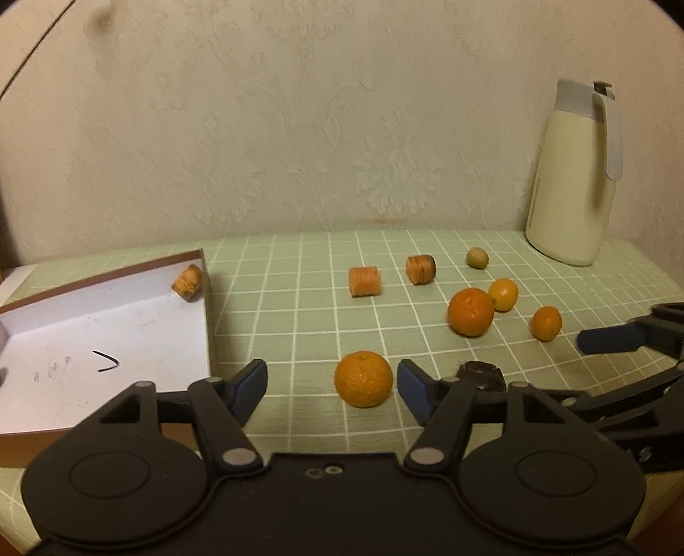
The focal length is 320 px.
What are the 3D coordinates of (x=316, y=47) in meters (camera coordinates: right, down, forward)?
(-0.025, -0.322, 0.334)

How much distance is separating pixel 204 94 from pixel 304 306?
0.33 meters

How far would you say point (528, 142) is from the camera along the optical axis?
0.41 meters

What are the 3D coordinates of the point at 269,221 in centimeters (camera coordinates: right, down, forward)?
(-10.2, -10.4, 47.0)

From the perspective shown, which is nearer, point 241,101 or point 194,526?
point 194,526

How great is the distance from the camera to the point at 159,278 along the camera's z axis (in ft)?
1.04

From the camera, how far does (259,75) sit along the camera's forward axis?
13.79 inches

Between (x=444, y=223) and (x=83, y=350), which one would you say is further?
(x=444, y=223)

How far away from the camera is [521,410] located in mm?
74

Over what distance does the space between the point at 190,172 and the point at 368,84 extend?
0.29 meters

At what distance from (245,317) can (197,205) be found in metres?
0.25

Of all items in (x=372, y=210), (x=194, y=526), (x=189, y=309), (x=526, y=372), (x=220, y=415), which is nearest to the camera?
(x=194, y=526)

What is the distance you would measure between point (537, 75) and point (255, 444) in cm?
60.4

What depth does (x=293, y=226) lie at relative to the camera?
478 mm

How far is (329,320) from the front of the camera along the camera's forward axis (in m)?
0.30

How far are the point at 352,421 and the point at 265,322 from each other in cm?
13.3

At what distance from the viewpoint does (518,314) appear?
0.29 meters

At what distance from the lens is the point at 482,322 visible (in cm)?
25.5

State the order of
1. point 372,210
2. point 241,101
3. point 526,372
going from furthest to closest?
1. point 372,210
2. point 241,101
3. point 526,372

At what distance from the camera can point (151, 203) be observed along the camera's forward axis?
0.43m

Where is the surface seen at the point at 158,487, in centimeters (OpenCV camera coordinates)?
(-3.4, 3.8, 4.5)

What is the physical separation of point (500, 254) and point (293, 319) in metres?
0.30

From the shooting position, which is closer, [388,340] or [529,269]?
[388,340]
